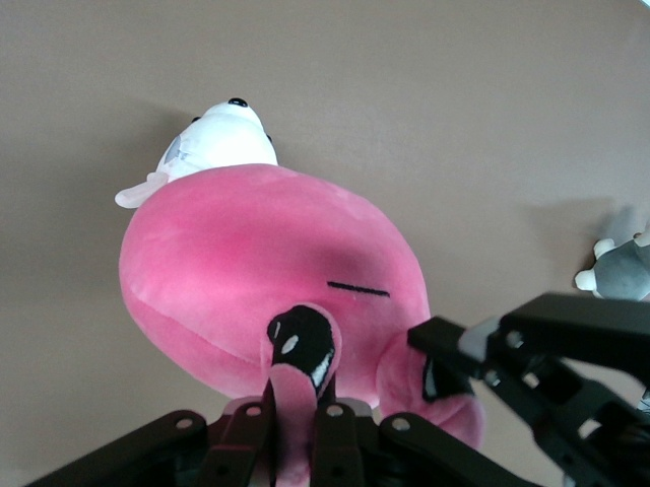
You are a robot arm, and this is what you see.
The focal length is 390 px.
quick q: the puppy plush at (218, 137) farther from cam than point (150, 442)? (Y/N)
Y
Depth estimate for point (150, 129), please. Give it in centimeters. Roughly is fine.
roughly 43 cm
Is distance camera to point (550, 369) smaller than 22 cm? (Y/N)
Y
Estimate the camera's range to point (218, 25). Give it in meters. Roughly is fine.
roughly 0.43 m
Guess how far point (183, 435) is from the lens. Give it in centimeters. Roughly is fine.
roughly 10 cm
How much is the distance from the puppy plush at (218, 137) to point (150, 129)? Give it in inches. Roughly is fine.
roughly 7 in
